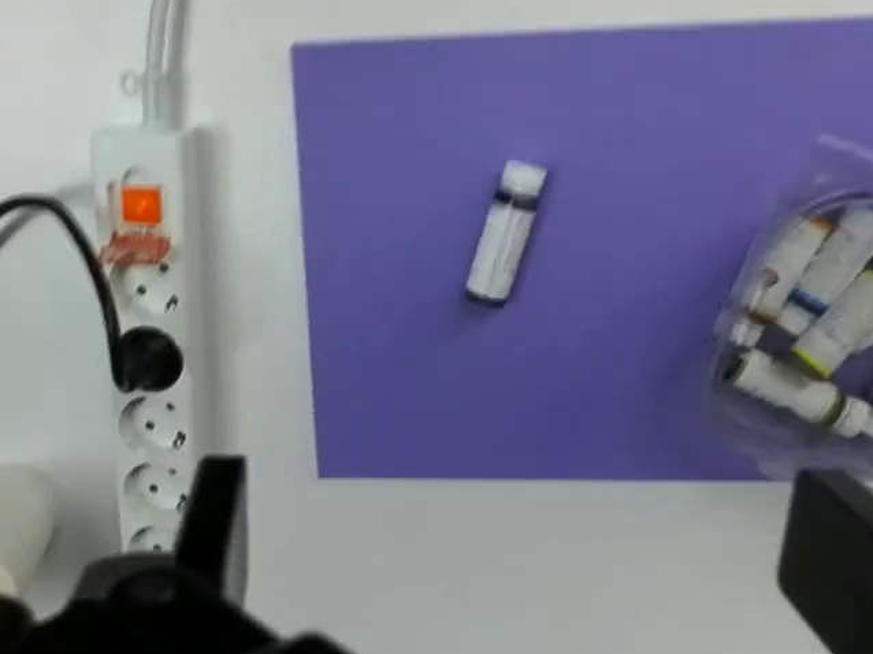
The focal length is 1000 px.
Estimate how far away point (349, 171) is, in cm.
55.3
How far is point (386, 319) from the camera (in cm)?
58.2
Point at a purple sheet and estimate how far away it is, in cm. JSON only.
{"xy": [645, 227], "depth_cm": 54.8}
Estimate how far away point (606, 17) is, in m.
0.514
